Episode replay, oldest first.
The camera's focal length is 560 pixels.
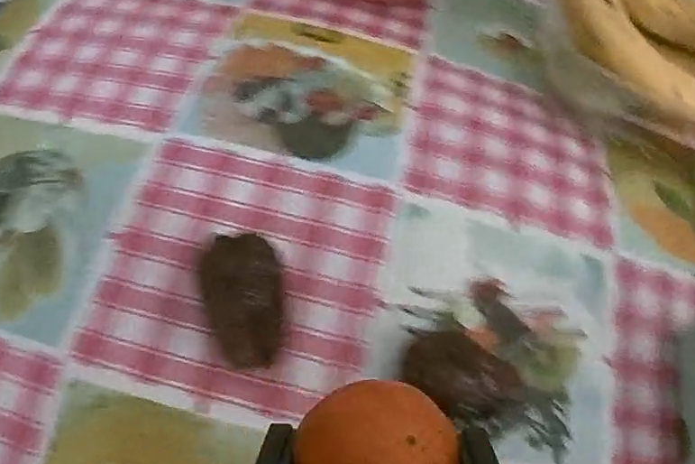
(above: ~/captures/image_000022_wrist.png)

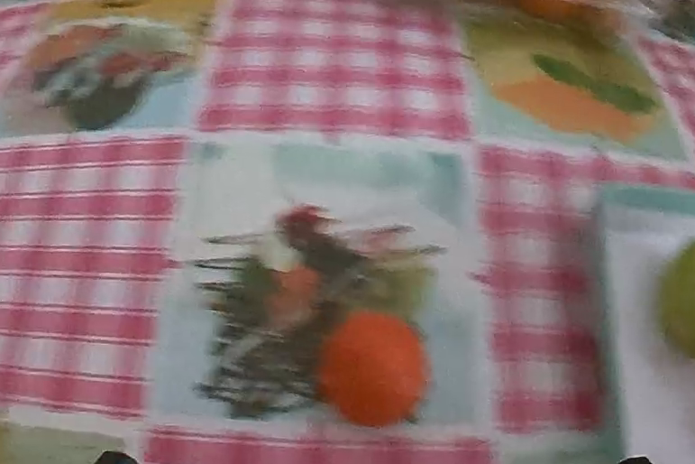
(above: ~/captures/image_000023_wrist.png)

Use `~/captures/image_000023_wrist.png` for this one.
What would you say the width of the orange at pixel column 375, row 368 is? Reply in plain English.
About 34 millimeters, judging by the image.

